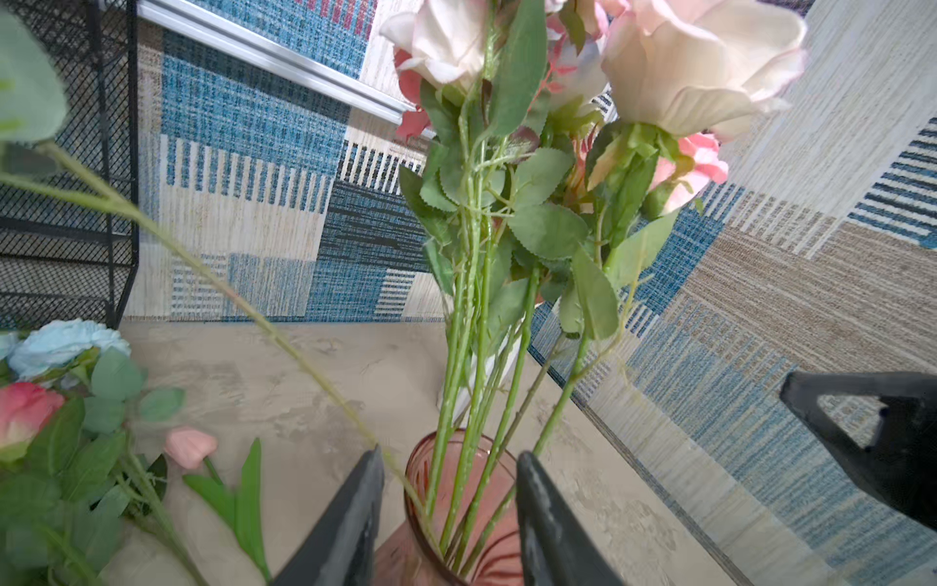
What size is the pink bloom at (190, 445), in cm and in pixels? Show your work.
Actual size: about 4.3 cm
Endpoints: (172, 429), (204, 457)
Apparent size = sqrt((204 - 172)^2 + (457 - 429)^2) = 43 px
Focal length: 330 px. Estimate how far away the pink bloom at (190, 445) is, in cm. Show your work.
Depth = focal length * actual size / apparent size = 330 * 4.3 / 43 = 33.0 cm
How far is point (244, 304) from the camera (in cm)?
54.2
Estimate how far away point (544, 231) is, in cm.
20.9
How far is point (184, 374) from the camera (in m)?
0.42
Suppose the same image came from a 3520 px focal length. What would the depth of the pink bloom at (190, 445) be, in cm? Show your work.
Depth = focal length * actual size / apparent size = 3520 * 4.3 / 43 = 352.0 cm
